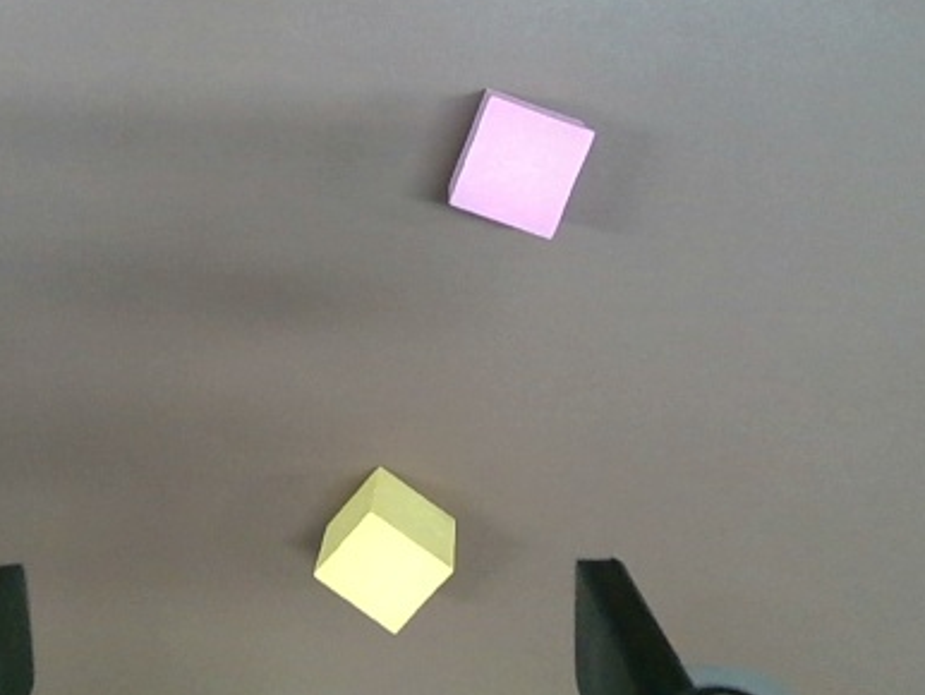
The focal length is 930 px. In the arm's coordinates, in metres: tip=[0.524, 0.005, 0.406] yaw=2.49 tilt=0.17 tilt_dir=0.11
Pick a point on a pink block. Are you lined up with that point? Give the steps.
Pink block: at (521, 164)
Spot straight below the gripper: (422, 182)
Offset right in the image ≈ 0.055 m
Offset up in the image ≈ 0.020 m
Image right, in the arm's axes = (cos(yaw), sin(yaw)) = (cos(2.49), sin(2.49)) = (-0.795, 0.606)
Image up, in the arm's axes = (-sin(yaw), cos(yaw)) = (-0.606, -0.795)
Move = offset right × image right + offset up × image up = 0.055 × (-0.795, 0.606) + 0.020 × (-0.606, -0.795) = (-0.056, 0.017) m
New position = tip + move = (0.524, 0.005) + (-0.056, 0.017) = (0.468, 0.022) m
Distance to move = √((-0.056)² + 0.017²) = 0.059 m
Lined up (within 0.02 m)? 0.059 ≥ 0.02, so no
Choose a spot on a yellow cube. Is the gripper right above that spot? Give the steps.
Yellow cube: at (389, 550)
Spot straight below the gripper: (422, 182)
Offset right in the image ≈ -0.015 m
Offset up in the image ≈ -0.214 m
Image right, in the arm's axes = (cos(yaw), sin(yaw)) = (cos(2.49), sin(2.49)) = (-0.795, 0.606)
Image up, in the arm's axes = (-sin(yaw), cos(yaw)) = (-0.606, -0.795)
Move = offset right × image right + offset up × image up = -0.015 × (-0.795, 0.606) + (-0.214) × (-0.606, -0.795) = (0.142, 0.161) m
New position = tip + move = (0.524, 0.005) + (0.142, 0.161) = (0.666, 0.166) m
Distance to move = √(0.142² + 0.161²) = 0.215 m
Lined up (within 0.02 m)? 0.215 ≥ 0.02, so no
